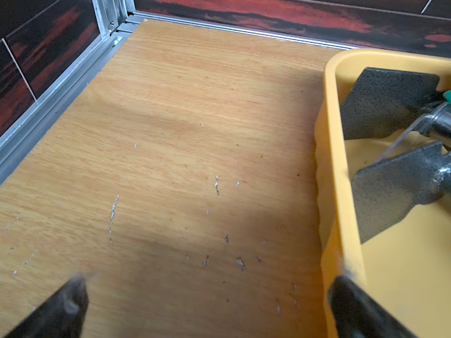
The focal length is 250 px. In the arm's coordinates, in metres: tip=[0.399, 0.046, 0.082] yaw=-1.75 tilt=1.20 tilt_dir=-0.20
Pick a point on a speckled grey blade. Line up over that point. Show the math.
Speckled grey blade: pixel (390, 96)
Where the gripper would land: (197, 325)
Gap right in the image: about 0.156 m
Gap up in the image: about 0.141 m
Image right, in the arm's axes = (cos(yaw), sin(yaw)) = (cos(-1.75), sin(-1.75)) = (-0.178, -0.984)
Image up, in the arm's axes = (-sin(yaw), cos(yaw)) = (0.984, -0.178)
Move = gap right * image right + gap up * image up = 0.156 * (-0.178, -0.984) + 0.141 * (0.984, -0.178) = (0.111, -0.179) m
Goal = tip + move = (0.399, 0.046) + (0.111, -0.179) = (0.510, -0.133) m
Distance to move = sqrt(0.111^2 + (-0.179)^2) = 0.211 m
Lined up before moving (within 0.02 m)? 0.211 >= 0.02, so no
